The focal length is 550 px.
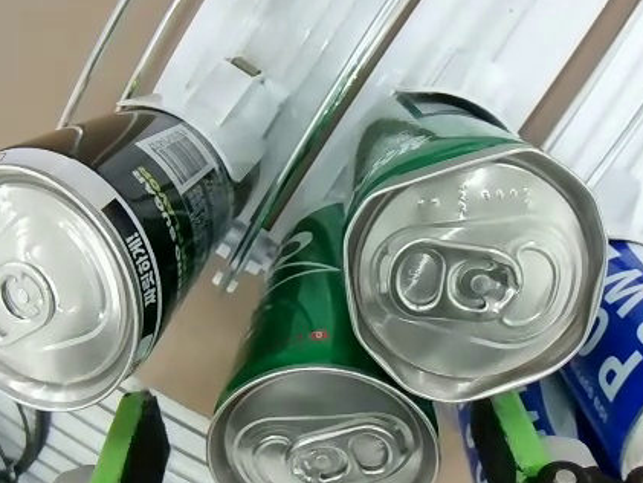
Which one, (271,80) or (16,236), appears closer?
(16,236)

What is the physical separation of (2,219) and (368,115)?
0.148 m

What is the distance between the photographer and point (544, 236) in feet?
0.309

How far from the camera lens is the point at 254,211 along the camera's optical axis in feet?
0.771

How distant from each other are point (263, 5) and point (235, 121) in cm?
5.3

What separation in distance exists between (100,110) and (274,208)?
9.2 centimetres

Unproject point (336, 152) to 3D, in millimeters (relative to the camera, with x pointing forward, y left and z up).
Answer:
(223, -6, 36)

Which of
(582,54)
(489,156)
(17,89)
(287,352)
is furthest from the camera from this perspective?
(17,89)

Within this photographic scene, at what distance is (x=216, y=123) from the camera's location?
0.178 metres

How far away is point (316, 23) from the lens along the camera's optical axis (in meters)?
0.208

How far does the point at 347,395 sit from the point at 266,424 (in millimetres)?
19

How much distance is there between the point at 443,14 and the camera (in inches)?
8.02

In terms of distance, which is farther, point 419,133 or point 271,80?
point 271,80

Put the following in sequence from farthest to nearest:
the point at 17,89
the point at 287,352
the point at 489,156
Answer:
the point at 17,89
the point at 287,352
the point at 489,156

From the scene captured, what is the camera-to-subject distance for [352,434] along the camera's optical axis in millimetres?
109

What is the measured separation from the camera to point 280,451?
113mm

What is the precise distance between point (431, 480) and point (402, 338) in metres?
0.039

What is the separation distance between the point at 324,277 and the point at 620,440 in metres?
0.085

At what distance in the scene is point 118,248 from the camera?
9.5cm

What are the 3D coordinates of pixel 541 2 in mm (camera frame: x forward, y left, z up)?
(199, -88, 98)

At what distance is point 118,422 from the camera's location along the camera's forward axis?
0.388 ft

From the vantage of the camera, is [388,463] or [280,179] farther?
[280,179]

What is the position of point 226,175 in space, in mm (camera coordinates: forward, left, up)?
(166, 29, 20)
